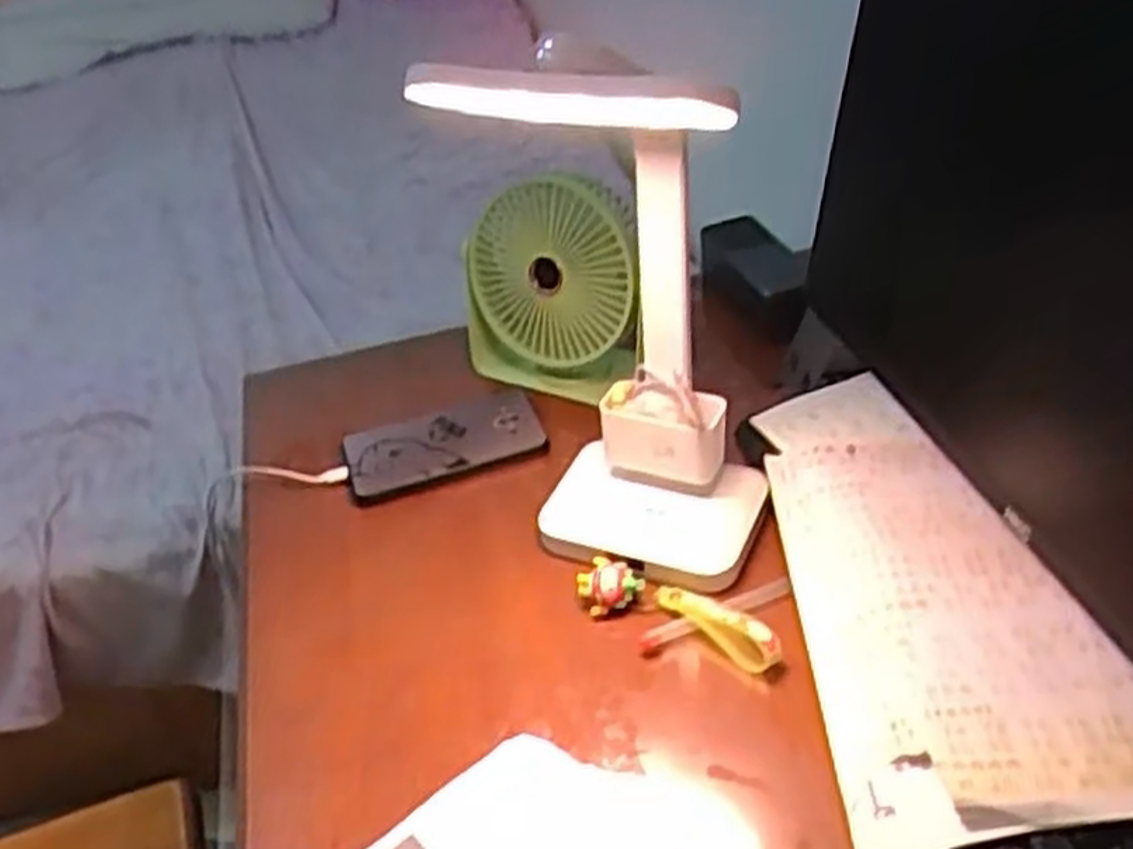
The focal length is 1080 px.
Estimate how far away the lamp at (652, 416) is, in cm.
63.7
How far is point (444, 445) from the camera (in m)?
0.81
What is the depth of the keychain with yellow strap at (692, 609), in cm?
65.6
